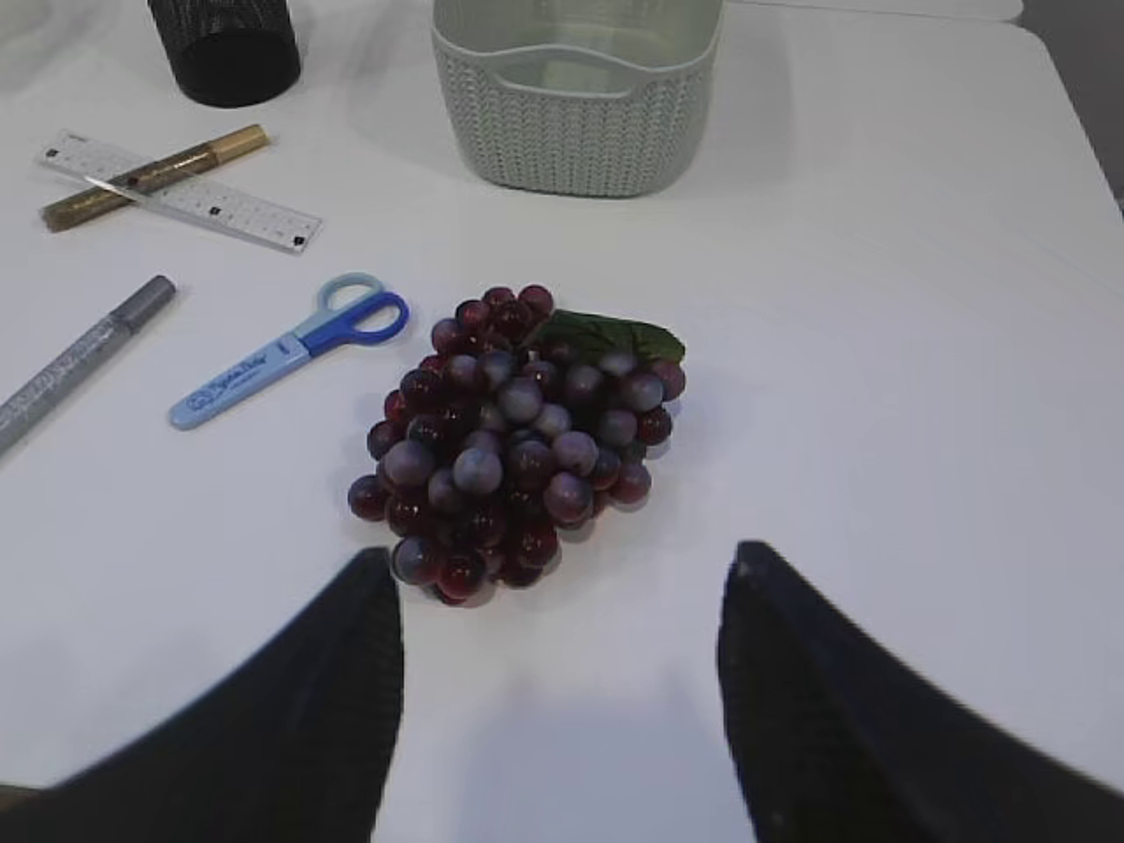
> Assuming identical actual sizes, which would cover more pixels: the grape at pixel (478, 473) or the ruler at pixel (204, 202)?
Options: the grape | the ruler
the grape
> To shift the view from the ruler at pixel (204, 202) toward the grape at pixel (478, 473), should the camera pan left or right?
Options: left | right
right
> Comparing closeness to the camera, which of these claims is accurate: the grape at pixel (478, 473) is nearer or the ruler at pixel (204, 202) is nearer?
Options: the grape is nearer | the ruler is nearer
the grape is nearer
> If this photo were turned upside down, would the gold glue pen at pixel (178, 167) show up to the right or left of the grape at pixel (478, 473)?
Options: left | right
right
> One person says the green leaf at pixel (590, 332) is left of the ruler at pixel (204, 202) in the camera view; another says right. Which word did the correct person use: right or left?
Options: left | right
right
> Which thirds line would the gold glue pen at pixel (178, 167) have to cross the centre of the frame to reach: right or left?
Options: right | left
right
